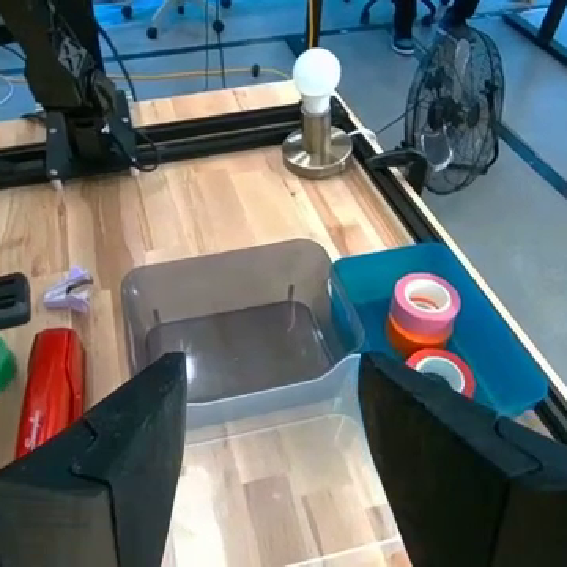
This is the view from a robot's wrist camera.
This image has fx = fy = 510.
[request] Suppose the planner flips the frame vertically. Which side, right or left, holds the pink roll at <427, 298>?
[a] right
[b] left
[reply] a
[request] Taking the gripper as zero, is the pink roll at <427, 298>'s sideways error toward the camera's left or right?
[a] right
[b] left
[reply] a
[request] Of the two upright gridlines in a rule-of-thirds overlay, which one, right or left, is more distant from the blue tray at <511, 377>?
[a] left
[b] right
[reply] a
